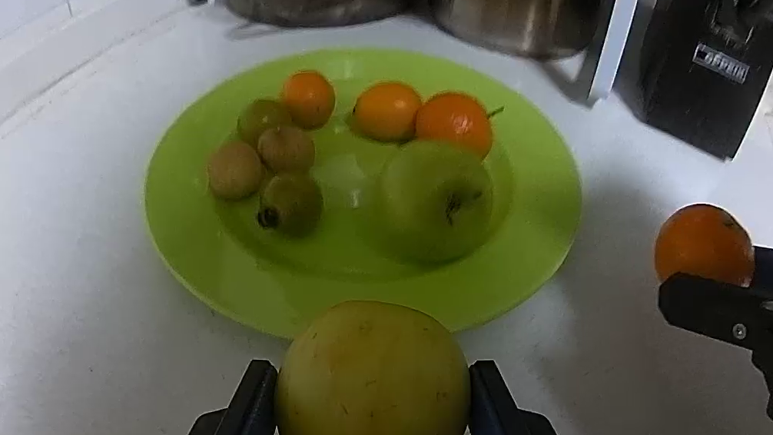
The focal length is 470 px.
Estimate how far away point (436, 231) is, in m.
0.18
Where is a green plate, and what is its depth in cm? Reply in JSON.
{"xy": [271, 281], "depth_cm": 18.9}
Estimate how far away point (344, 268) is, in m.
0.20
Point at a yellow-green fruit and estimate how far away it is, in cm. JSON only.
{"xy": [374, 386], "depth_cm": 9.8}
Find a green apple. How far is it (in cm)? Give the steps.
Location: (434, 188)
Endpoints: (434, 141), (434, 262)
Size in the image = 262 − 141 = 121 px
Physical size ≈ 4.8 cm
Distance from the camera = focal length × physical size ÷ size in the image = 470 × 4.8 ÷ 121 = 18.6 cm
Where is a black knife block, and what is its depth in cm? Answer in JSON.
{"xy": [707, 67], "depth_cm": 24.8}
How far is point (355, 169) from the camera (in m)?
0.25
